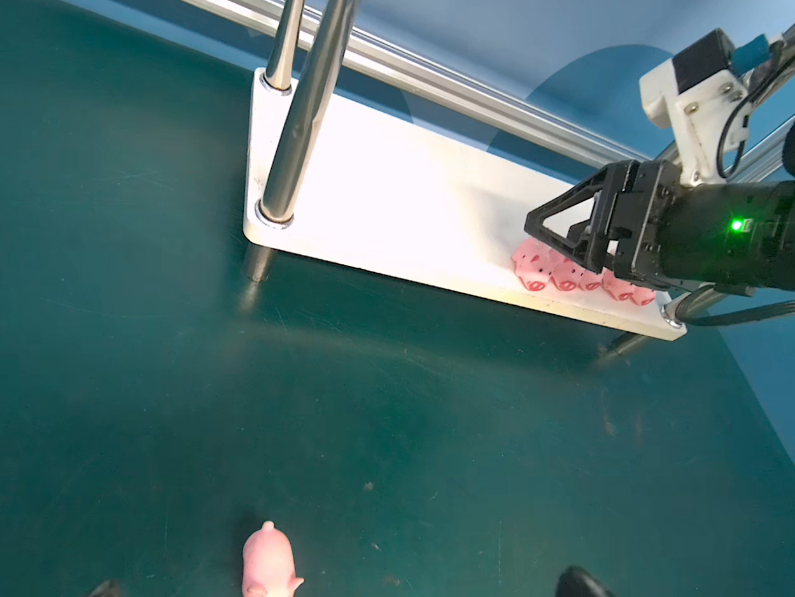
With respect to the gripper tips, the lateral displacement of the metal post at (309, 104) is 1.3 cm to the left.
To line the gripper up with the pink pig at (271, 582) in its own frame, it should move 3.5 cm to the left and 13.4 cm down.
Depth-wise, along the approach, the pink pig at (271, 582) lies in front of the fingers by 9.9 cm.
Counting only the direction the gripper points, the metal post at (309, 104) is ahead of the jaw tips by 21.2 cm.
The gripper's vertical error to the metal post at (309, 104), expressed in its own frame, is 9.1 cm up.
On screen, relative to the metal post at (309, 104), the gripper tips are lower.
